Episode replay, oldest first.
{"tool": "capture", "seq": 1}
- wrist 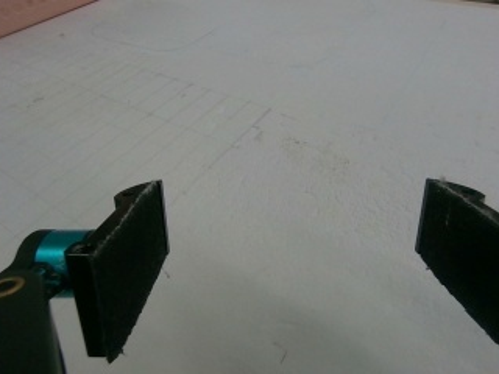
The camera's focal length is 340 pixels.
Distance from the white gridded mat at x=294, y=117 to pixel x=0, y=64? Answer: 308 mm
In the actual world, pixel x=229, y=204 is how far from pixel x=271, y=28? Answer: 238 mm
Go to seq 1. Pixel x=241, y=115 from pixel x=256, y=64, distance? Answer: 77 mm
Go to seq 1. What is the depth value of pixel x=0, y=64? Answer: 343 mm
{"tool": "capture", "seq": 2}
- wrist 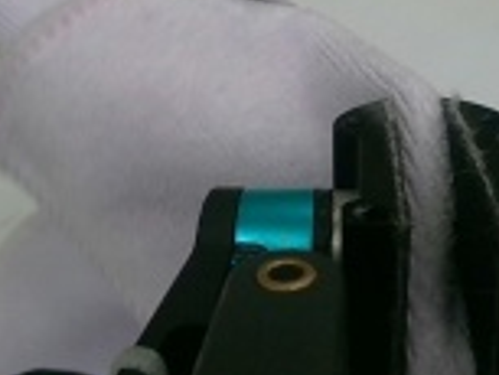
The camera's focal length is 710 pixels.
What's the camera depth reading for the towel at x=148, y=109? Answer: 125 mm
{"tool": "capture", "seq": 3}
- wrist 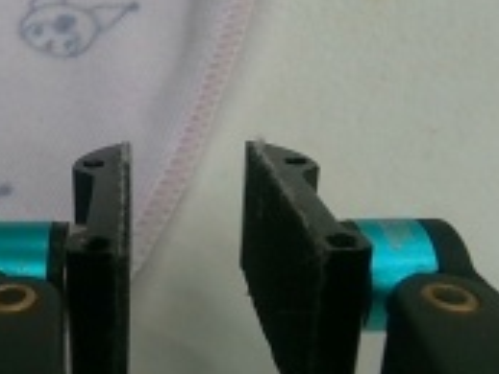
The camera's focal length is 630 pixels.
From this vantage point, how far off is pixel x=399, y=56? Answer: 161 mm
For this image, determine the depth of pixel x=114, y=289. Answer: 71 mm
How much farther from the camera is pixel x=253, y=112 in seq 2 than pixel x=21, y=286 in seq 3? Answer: 52 mm
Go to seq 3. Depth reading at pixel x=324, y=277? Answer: 76 mm
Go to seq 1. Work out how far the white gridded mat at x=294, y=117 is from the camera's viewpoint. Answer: 238 mm
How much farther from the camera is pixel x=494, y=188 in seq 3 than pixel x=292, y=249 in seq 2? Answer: 73 mm
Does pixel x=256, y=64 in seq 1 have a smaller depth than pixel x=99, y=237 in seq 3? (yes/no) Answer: no
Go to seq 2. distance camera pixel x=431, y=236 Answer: 90 mm
